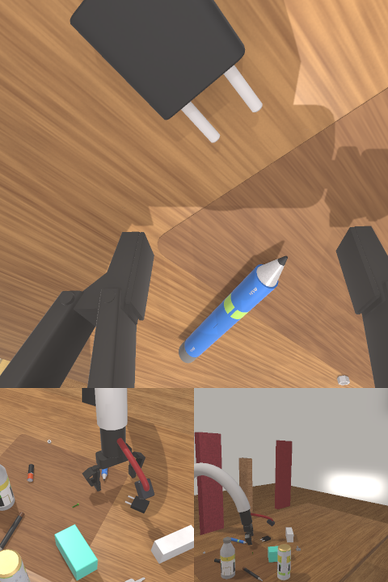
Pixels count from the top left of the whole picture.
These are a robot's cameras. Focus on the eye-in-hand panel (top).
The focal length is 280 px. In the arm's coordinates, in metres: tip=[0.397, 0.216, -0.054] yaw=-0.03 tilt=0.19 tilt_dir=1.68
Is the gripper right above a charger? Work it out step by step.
Charger: pixel (166, 51)
Spot straight below the gripper: (245, 220)
Error right in the image: about -0.025 m
Error up in the image: about 0.081 m
Image right, in the arm's axes = (cos(yaw), sin(yaw)) = (cos(-0.03), sin(-0.03)) = (1.000, -0.030)
Image up, in the arm's axes = (-sin(yaw), cos(yaw)) = (0.030, 1.000)
Move = error right * image right + error up * image up = -0.025 * (1.000, -0.030) + 0.081 * (0.030, 1.000) = (-0.023, 0.082) m
Target = tip + move = (0.397, 0.216) + (-0.023, 0.082) = (0.374, 0.298) m
Distance to move = sqrt((-0.023)^2 + 0.082^2) = 0.085 m
Lined up (within 0.02 m)? 0.085 >= 0.02, so no
